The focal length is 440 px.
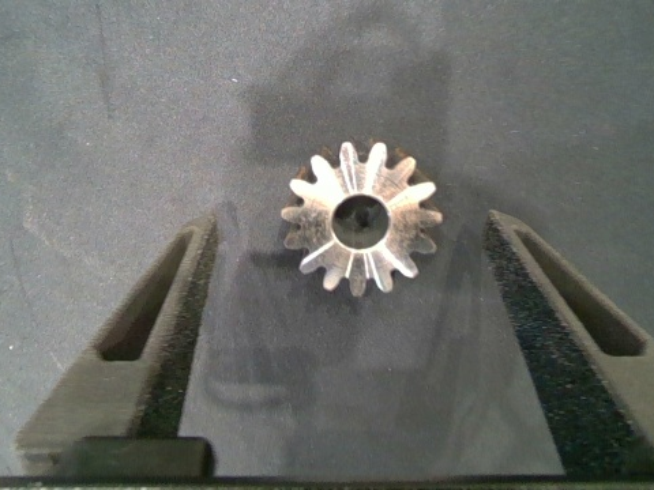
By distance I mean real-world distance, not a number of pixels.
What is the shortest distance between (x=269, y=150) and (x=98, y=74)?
5.8cm

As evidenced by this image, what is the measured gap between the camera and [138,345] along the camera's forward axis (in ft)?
0.28

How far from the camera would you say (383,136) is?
138 millimetres

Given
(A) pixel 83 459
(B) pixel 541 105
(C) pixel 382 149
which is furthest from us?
(B) pixel 541 105

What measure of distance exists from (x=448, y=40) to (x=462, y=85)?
0.01 m

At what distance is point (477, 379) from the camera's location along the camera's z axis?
162mm

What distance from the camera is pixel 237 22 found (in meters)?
0.13

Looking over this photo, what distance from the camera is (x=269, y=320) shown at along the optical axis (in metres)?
0.16

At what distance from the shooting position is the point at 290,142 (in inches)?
5.49

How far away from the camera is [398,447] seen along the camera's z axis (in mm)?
173

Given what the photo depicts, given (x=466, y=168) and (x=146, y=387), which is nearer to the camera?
(x=146, y=387)

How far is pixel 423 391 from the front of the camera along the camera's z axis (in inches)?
6.49

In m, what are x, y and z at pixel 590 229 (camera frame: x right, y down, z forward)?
(0.084, -0.005, 0.144)

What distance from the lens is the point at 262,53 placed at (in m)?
0.13

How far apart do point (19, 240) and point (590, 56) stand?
0.19 m

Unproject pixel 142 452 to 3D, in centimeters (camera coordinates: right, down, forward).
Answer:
(-2.6, 2.9, 6.1)

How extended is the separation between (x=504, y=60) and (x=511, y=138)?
0.02m

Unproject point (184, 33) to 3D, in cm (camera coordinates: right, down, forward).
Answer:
(-4.3, -6.4, 13.1)

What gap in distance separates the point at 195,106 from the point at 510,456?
0.563ft

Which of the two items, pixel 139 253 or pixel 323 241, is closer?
pixel 323 241

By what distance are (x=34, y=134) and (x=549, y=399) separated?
6.48 inches

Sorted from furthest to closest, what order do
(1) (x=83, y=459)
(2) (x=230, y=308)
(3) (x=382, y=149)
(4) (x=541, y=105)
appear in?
1. (2) (x=230, y=308)
2. (4) (x=541, y=105)
3. (3) (x=382, y=149)
4. (1) (x=83, y=459)

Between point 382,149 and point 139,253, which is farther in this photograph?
point 139,253
